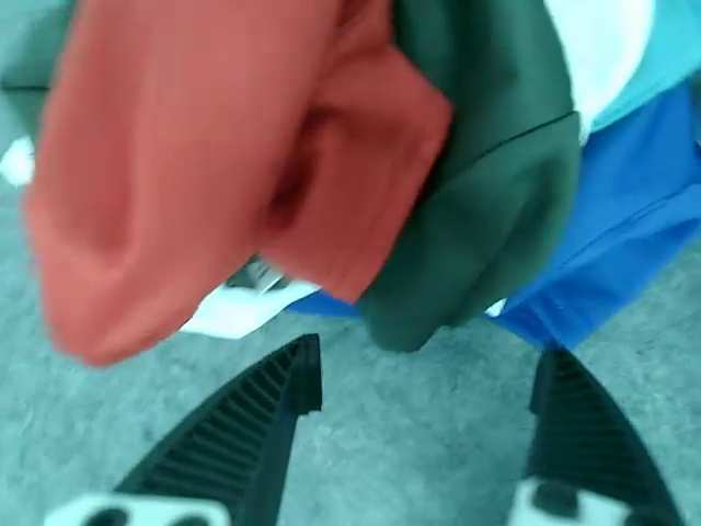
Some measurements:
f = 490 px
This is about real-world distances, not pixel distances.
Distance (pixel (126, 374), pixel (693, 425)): 282 millimeters
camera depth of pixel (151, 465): 85 millimeters
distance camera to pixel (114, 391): 270 millimeters
